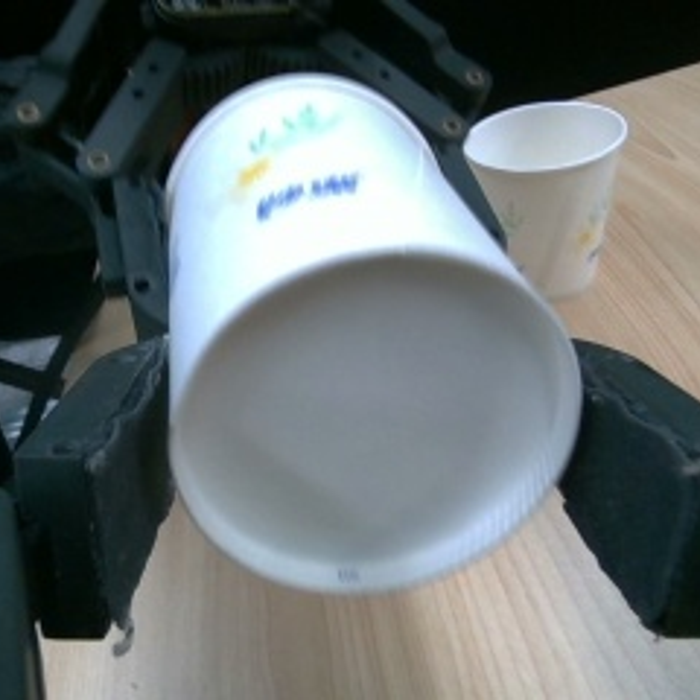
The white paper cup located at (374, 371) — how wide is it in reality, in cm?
approx. 5.4 cm

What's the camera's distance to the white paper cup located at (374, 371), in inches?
approx. 3.5 in

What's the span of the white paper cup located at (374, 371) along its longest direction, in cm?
approx. 9.5 cm

